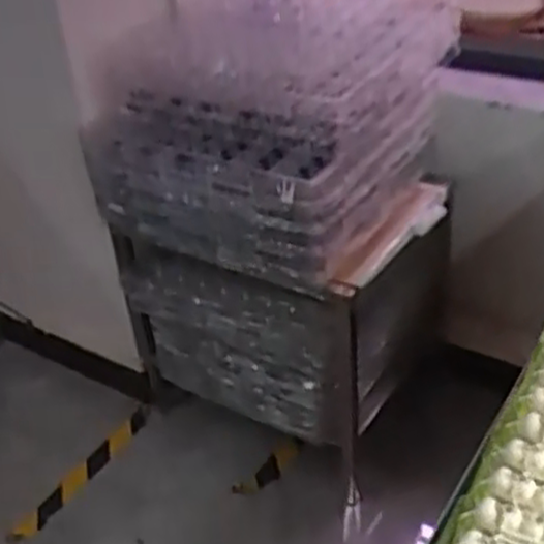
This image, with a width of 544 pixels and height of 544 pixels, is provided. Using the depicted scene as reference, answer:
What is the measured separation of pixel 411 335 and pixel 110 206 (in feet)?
2.08

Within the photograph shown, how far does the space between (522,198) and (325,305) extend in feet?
1.50

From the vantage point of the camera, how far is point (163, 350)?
1587mm

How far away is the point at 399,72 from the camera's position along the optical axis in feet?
4.20

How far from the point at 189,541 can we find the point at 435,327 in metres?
0.65

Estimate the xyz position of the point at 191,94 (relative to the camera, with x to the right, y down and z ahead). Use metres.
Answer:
(-0.134, -0.296, 1.341)

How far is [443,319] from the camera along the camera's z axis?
158.8cm

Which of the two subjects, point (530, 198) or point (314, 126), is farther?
point (530, 198)

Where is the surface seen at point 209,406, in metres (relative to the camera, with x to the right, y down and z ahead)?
(-0.140, 0.302, 1.763)

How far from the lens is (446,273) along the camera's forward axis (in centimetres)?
156.3

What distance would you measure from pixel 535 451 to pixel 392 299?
37.29 inches

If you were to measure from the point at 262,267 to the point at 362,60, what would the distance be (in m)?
0.37

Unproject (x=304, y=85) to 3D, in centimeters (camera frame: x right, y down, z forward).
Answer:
(4.9, -28.1, 121.3)

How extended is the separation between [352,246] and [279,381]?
27.5 centimetres

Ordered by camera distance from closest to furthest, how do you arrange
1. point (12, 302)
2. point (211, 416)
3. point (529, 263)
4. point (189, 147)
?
point (189, 147), point (529, 263), point (211, 416), point (12, 302)

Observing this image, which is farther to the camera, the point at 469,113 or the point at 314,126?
the point at 469,113

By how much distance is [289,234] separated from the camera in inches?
48.05

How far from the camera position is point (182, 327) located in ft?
4.78

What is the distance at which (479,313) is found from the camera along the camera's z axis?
1.59m

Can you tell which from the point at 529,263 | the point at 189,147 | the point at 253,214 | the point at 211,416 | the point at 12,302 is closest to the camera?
the point at 253,214

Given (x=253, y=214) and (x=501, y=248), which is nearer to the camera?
(x=253, y=214)

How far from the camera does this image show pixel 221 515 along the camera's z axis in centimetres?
157.1

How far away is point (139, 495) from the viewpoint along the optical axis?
159.4 centimetres
